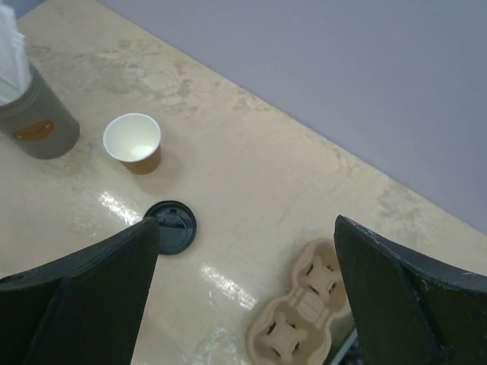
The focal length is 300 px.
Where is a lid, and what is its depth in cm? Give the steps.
Location: (176, 220)
Opposite edges: (163, 202), (183, 250)
Span in pixels = sqrt((183 - 163)^2 + (250 - 202)^2) = 52 px
Physical span ≈ 9.0 cm
Depth = focal length * physical span / span in pixels = 300 * 9.0 / 52 = 51.9 cm
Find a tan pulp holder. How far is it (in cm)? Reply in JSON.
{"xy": [290, 334], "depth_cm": 44.8}
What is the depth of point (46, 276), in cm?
7.5
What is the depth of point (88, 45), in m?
0.644
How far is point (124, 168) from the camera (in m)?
0.550
